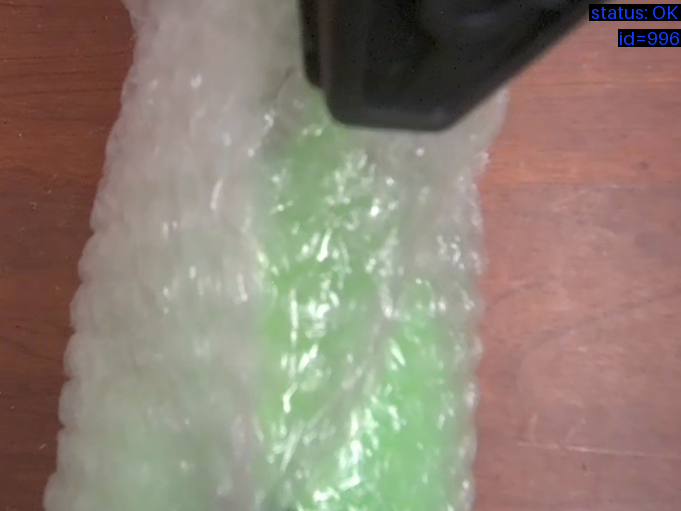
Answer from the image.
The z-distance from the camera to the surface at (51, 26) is 183 mm.
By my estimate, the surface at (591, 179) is 181 mm from the camera.
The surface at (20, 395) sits 177 mm from the camera.
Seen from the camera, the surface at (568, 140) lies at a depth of 182 mm.
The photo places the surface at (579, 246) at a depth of 180 mm.
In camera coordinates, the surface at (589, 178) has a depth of 181 mm.
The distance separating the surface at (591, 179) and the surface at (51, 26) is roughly 181 mm.
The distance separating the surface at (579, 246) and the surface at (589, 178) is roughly 19 mm.
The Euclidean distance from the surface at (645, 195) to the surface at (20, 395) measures 199 mm.
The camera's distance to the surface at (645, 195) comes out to 181 mm.
